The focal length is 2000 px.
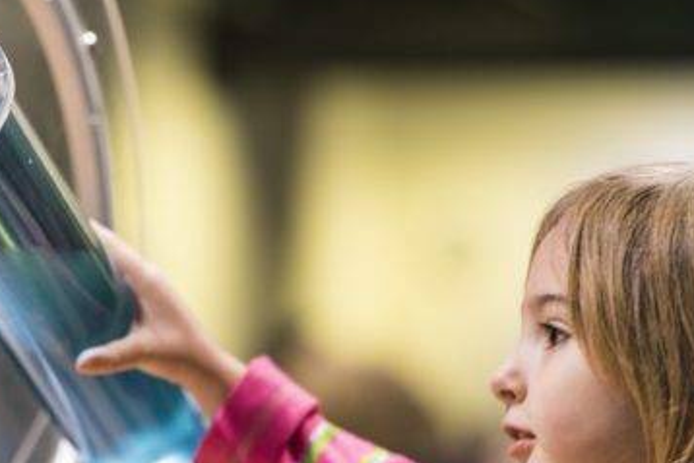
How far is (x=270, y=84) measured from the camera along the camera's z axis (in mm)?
5758

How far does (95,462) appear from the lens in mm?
1185

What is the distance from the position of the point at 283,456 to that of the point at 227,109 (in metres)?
4.48

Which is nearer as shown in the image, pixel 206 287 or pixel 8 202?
pixel 8 202

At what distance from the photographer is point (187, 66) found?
549cm

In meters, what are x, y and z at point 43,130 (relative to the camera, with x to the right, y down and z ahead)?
(-0.18, -0.06, 1.17)

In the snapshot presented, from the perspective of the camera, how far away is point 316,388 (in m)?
3.68

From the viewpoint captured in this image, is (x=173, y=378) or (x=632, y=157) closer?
(x=173, y=378)

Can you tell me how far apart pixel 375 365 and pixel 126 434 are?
2602mm

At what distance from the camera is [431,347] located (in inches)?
223

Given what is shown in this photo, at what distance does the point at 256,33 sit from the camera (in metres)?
5.74

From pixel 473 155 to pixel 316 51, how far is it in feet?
1.80

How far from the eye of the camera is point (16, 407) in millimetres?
1156

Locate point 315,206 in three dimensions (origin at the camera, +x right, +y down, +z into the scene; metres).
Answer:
(-0.09, -0.07, 5.78)

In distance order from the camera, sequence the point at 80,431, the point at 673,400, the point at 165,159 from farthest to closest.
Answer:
the point at 165,159, the point at 80,431, the point at 673,400

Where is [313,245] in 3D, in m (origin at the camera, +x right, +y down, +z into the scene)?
(-0.10, 0.04, 5.76)

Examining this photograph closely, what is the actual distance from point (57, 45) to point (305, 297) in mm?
4549

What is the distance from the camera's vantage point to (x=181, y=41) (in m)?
5.44

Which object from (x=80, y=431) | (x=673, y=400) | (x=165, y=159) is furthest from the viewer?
(x=165, y=159)

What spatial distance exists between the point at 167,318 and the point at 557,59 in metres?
4.52

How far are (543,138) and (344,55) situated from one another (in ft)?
2.08

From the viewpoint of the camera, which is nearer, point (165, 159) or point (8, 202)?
point (8, 202)

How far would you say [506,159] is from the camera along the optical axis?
5.61m
